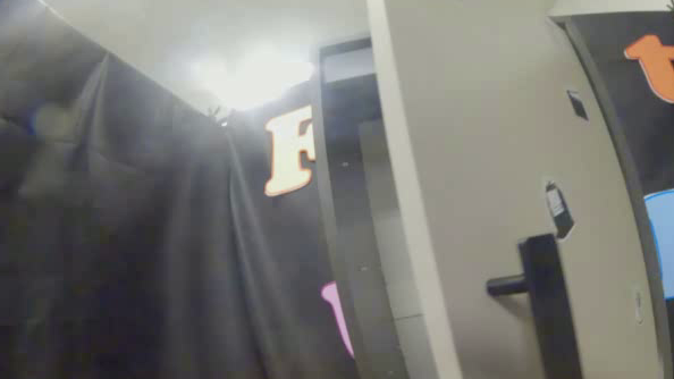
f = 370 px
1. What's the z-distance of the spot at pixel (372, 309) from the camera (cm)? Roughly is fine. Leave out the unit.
47
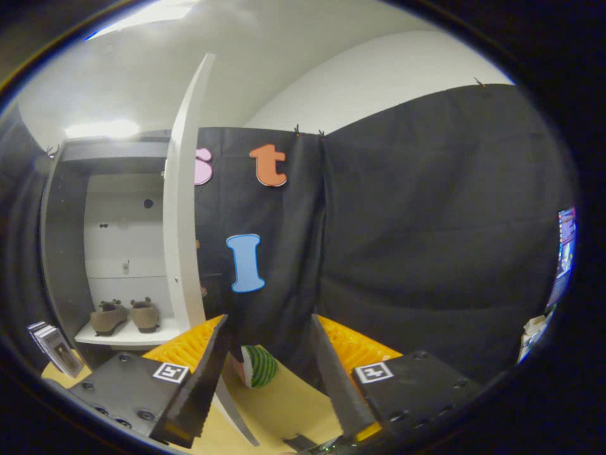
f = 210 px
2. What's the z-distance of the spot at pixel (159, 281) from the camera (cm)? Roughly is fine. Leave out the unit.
60
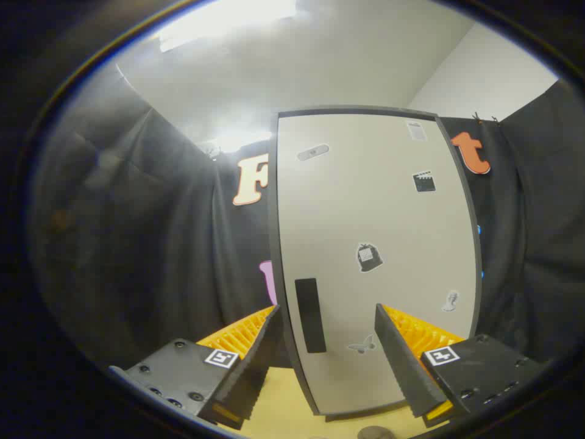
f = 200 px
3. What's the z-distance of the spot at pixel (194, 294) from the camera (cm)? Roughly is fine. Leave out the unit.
77
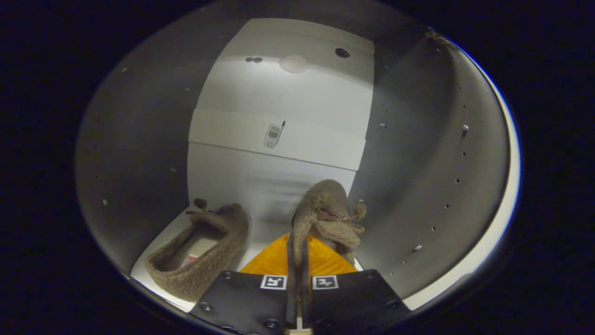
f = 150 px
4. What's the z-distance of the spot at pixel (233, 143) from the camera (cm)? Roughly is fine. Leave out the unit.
26
